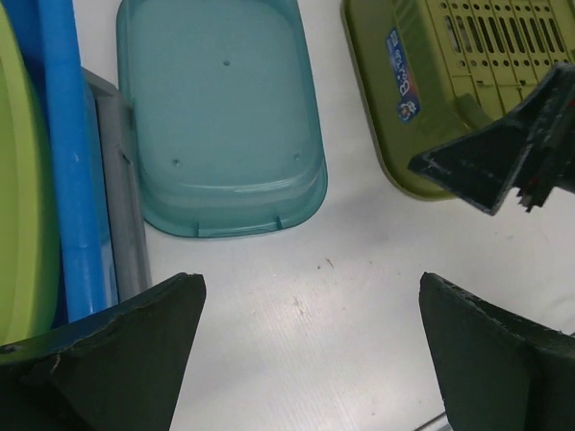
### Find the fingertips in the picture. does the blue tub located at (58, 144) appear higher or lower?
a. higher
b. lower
a

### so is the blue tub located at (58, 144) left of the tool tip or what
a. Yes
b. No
a

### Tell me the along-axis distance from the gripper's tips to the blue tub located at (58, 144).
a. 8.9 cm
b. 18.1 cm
a

